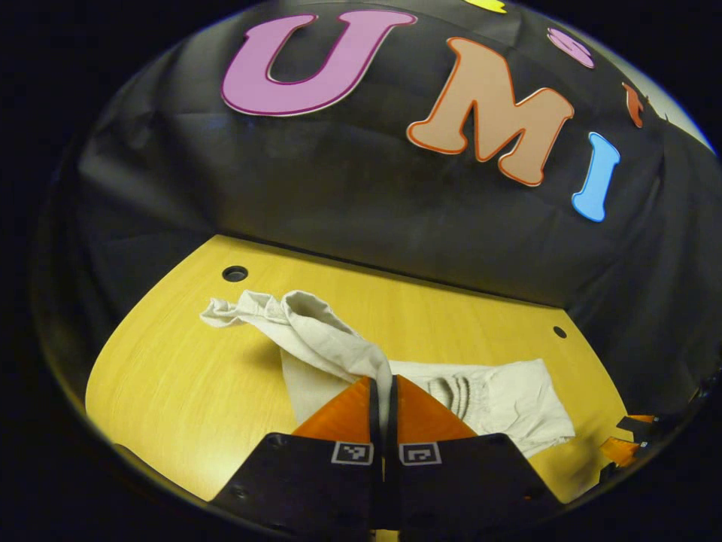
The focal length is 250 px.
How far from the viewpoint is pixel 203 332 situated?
329 millimetres

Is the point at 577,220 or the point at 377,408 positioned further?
the point at 577,220

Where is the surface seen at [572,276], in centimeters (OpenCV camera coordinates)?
(66.0, 1.7, 54.0)

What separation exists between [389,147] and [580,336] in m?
0.86

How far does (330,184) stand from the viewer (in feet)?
1.50

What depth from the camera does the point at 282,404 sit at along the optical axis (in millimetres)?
259

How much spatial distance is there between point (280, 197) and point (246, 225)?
0.13 metres

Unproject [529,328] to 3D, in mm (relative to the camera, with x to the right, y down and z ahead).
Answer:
(458, 180, 527)

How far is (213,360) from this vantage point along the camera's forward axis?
0.29m

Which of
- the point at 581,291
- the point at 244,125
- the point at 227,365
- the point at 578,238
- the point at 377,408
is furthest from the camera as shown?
the point at 581,291

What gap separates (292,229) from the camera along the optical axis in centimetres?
54.1

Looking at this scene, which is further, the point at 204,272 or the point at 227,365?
the point at 204,272

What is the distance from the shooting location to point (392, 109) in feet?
1.13

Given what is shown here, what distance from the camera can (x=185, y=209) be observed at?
18.89 inches

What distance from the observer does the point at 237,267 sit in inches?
20.07

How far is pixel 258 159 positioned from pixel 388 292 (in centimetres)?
44.1

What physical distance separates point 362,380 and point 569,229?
0.65 meters

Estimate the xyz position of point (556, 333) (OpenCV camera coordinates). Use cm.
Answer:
(57.5, 21.3, 52.0)

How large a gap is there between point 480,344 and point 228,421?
1.624ft

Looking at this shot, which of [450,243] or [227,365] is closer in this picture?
[227,365]

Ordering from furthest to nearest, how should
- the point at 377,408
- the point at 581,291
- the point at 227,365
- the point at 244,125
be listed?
the point at 581,291, the point at 244,125, the point at 227,365, the point at 377,408

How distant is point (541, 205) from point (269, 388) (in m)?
0.66

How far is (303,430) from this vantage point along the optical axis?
7.9 cm
